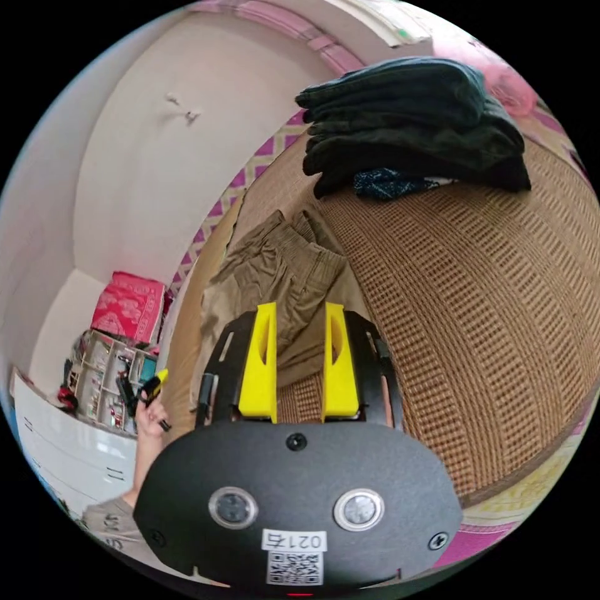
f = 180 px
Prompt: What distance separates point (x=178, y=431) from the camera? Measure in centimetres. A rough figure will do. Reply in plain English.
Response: From the viewpoint of this photo, point (x=178, y=431) is 64 centimeters away.

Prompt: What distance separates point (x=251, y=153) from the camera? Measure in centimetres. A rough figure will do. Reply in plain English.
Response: From the viewpoint of this photo, point (x=251, y=153) is 146 centimeters away.

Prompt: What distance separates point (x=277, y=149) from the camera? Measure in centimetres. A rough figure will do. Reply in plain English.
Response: From the viewpoint of this photo, point (x=277, y=149) is 143 centimeters away.

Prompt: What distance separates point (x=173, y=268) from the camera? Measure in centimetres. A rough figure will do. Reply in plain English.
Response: From the viewpoint of this photo, point (x=173, y=268) is 236 centimeters away.

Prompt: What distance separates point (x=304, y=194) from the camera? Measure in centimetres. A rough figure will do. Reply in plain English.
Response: From the viewpoint of this photo, point (x=304, y=194) is 64 centimeters away.

